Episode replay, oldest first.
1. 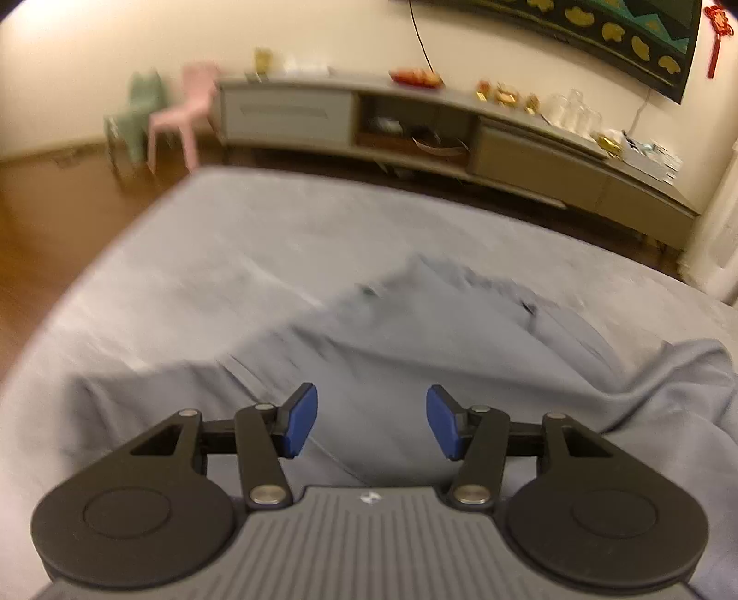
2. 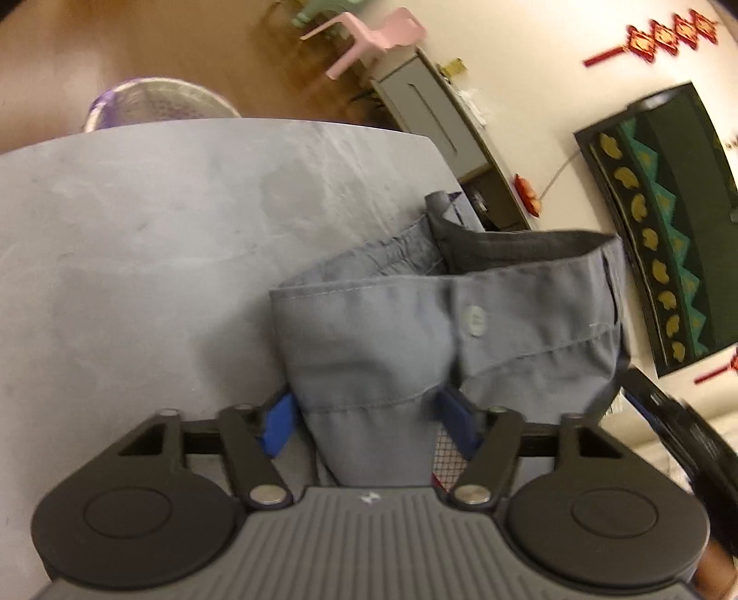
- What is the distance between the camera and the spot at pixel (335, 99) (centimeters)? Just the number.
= 138.0
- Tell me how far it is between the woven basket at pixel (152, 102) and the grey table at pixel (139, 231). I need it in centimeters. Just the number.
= 40.7
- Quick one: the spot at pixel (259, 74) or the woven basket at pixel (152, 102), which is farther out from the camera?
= spot at pixel (259, 74)
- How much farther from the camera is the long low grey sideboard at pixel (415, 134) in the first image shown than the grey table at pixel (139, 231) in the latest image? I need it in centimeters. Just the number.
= 119.4
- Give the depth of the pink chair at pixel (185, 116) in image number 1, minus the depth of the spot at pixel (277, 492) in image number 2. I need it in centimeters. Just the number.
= 121.4
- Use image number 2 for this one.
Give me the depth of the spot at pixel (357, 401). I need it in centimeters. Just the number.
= 14.6
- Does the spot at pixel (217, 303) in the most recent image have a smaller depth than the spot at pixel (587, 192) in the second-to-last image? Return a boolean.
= True
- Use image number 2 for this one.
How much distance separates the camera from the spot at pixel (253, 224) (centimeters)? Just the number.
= 18.0
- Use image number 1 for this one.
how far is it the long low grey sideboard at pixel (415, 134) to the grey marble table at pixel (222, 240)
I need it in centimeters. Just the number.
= 124.1
